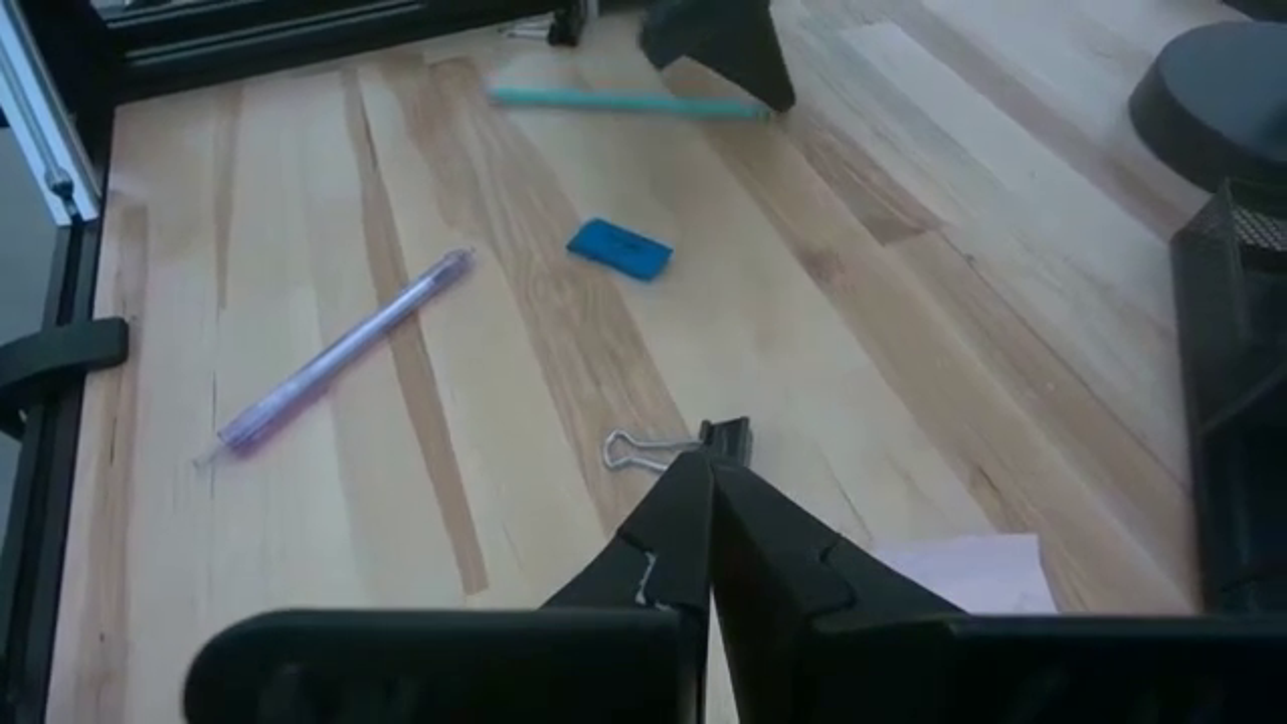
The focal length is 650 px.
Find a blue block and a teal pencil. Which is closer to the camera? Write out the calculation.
Blue block: pixel (610, 244), depth ≈ 31.7 cm
Teal pencil: pixel (511, 97), depth ≈ 39.8 cm
Depths: 31.7 < 39.8
Closer to the camera: blue block
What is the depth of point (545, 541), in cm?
23.6
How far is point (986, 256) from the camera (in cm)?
31.7
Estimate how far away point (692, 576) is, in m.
0.07
